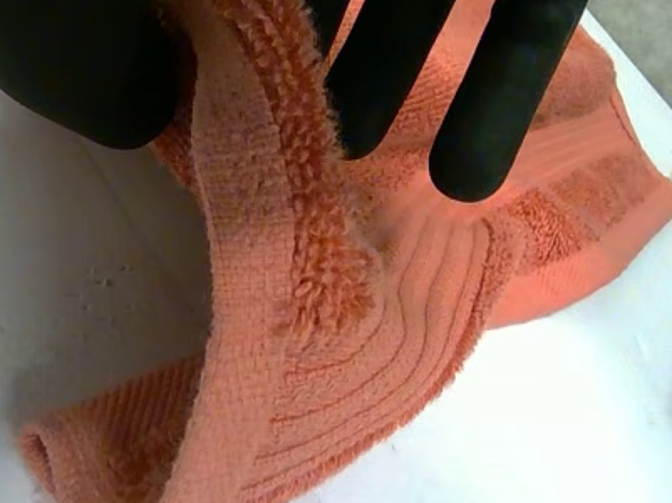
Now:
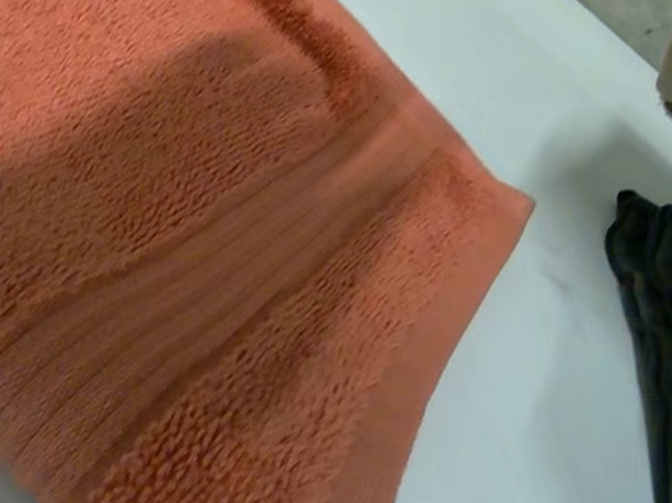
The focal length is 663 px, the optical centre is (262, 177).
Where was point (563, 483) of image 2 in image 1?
out of view
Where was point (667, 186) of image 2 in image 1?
out of view
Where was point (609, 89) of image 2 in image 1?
out of view
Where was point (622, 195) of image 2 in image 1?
out of view
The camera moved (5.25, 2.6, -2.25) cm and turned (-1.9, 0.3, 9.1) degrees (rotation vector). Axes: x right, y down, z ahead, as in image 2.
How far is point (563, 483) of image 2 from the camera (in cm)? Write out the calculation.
Same point in image 1: out of view, so can't triangulate
Depth by eye ≈ 19.5 cm
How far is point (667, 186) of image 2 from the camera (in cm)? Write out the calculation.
Same point in image 1: out of view, so can't triangulate
Depth by eye ≈ 38.0 cm
